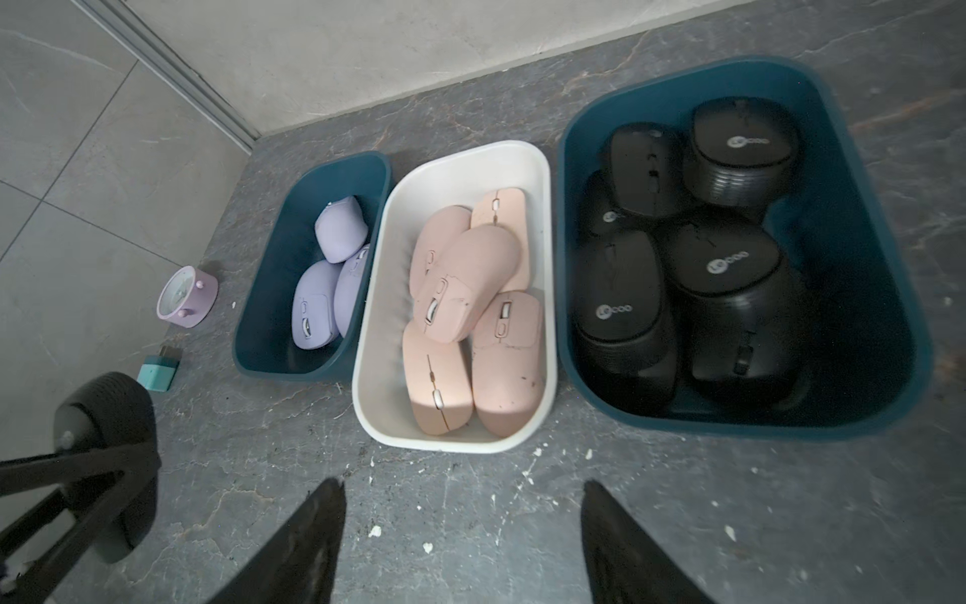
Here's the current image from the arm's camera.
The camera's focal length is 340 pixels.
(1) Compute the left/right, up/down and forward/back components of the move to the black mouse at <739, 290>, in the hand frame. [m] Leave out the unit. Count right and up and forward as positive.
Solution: (0.155, 0.008, 0.113)
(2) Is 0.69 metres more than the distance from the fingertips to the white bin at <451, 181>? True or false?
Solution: true
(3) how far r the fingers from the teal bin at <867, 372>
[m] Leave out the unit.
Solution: 0.225
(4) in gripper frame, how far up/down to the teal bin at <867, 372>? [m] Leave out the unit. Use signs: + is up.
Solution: -0.021
